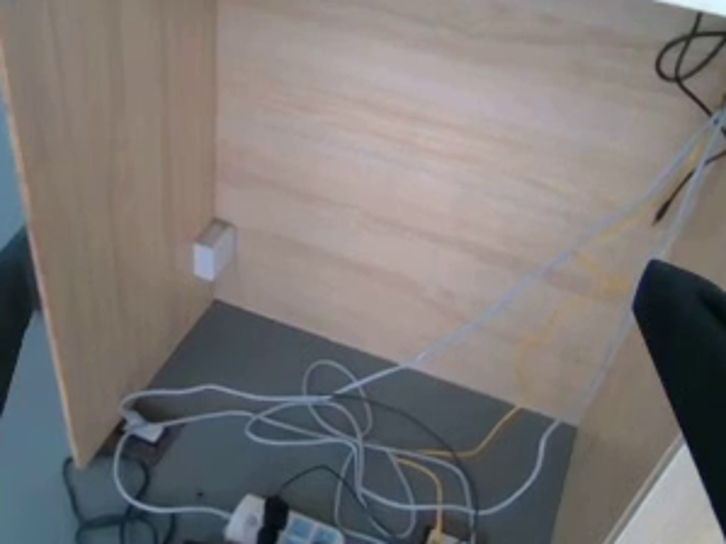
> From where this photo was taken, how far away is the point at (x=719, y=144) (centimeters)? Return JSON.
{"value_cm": 108.4}
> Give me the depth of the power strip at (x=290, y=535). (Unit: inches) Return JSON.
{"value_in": 48.1}
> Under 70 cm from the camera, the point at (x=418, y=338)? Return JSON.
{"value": false}
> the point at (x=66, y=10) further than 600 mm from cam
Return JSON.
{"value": true}
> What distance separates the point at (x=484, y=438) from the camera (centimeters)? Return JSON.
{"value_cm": 142.0}
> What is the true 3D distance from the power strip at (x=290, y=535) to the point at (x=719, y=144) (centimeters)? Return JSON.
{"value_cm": 81.0}
